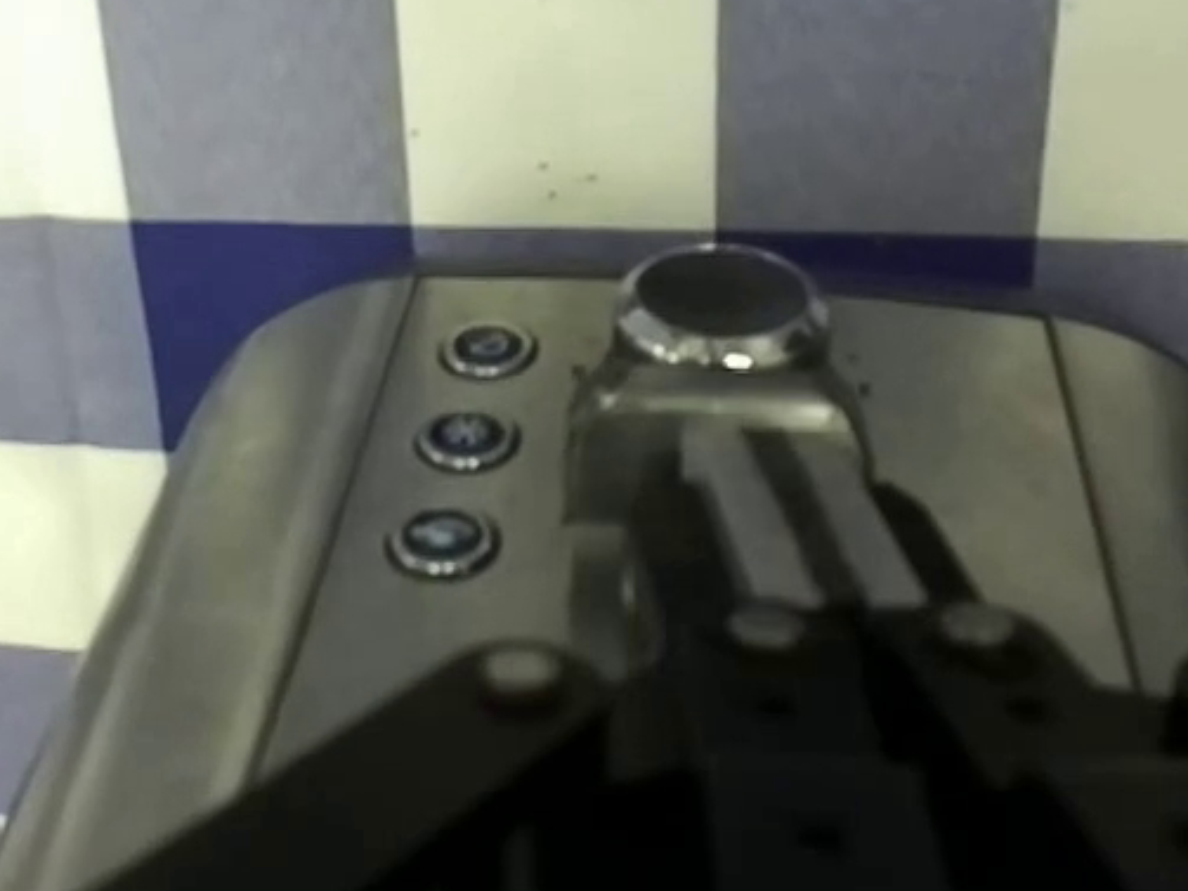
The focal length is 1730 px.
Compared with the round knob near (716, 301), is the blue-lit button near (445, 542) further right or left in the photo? Left.
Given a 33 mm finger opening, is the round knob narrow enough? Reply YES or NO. YES.
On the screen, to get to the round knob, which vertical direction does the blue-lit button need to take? Up.
